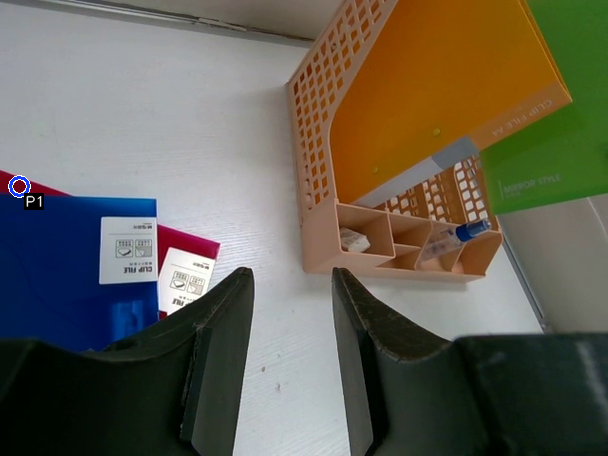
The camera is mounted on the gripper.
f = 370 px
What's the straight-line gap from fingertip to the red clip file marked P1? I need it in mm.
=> 352 millimeters
